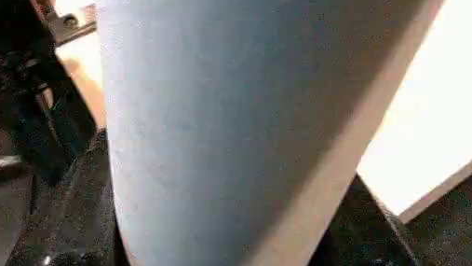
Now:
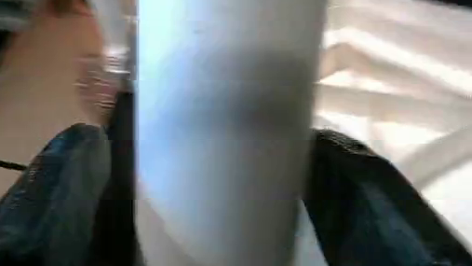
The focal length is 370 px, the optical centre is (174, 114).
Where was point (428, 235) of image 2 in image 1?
on the gripper
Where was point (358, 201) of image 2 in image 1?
on the gripper
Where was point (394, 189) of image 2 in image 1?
on the gripper
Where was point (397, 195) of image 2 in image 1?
on the gripper
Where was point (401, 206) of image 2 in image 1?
on the gripper
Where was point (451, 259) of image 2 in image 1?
on the gripper
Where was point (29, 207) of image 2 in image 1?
on the gripper
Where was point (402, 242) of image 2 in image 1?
on the gripper
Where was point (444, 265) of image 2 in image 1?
on the gripper
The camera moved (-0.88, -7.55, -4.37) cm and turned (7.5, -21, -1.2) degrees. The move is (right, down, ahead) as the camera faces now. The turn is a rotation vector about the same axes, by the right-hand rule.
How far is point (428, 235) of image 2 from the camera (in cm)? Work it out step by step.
In image 1: it moves with the camera, so can't triangulate
Depth by eye ~ 6.0 cm
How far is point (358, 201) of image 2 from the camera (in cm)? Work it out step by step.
In image 1: it moves with the camera, so can't triangulate
Depth by eye ~ 7.2 cm
